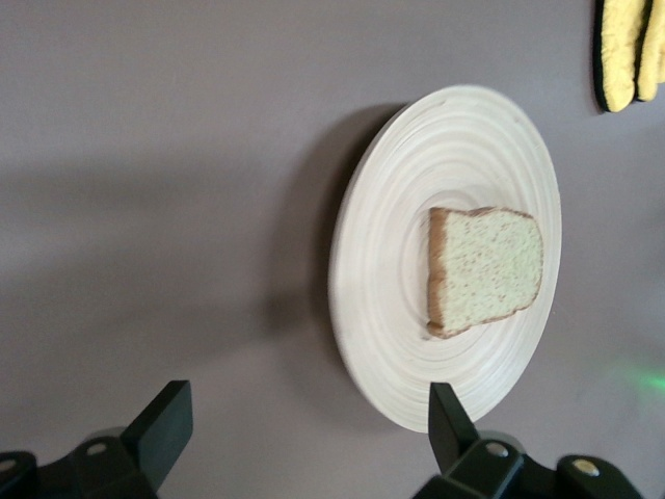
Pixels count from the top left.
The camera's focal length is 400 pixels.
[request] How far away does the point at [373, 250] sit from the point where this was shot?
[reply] Approximately 31.1 centimeters
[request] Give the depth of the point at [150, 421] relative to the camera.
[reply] Approximately 12.2 centimeters
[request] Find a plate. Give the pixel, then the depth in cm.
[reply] [384, 313], 33.0 centimeters
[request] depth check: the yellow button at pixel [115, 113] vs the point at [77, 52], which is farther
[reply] I don't see any yellow button in this image.
